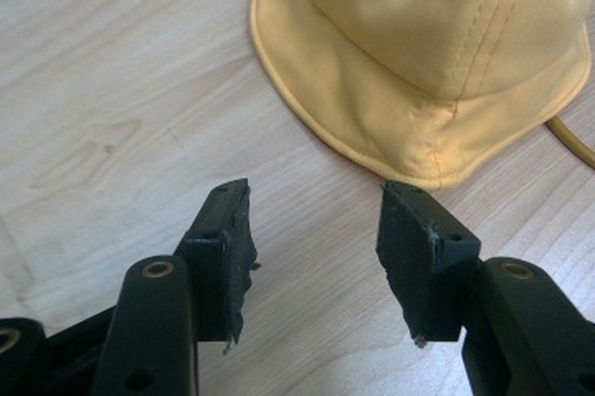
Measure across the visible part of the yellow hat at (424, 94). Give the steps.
Actual span ≈ 15.2 cm
Edge pixels: (280, 94), (577, 94)
Span in pixels = 577 - 280 = 297 px
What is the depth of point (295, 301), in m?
0.160
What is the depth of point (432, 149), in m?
0.149
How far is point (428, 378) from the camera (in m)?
0.149
